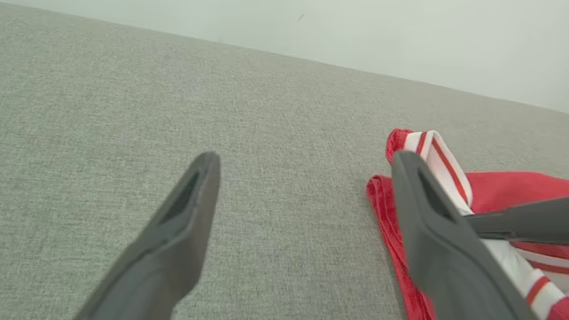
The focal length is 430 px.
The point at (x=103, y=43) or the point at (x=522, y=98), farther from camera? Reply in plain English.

I think the point at (x=522, y=98).

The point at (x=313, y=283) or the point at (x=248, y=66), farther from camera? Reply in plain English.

I think the point at (x=248, y=66).

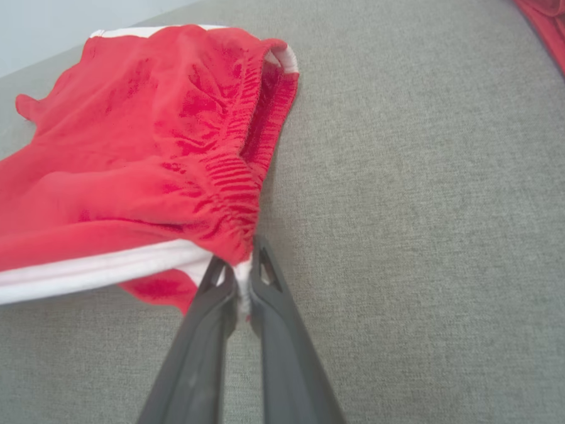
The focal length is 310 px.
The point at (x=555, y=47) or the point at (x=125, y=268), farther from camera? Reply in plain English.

I think the point at (x=555, y=47).

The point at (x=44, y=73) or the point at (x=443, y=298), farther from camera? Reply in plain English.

I think the point at (x=44, y=73).

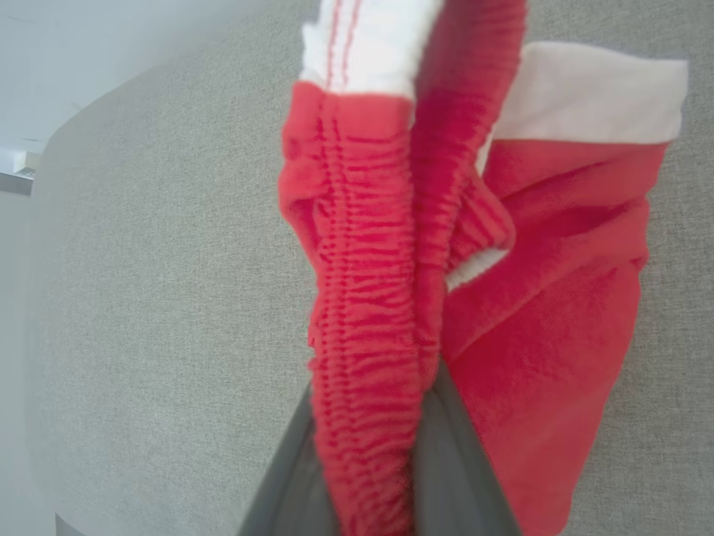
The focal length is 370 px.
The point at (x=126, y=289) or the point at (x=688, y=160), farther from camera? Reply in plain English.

I think the point at (x=126, y=289).

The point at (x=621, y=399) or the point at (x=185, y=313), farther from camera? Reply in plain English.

I think the point at (x=185, y=313).

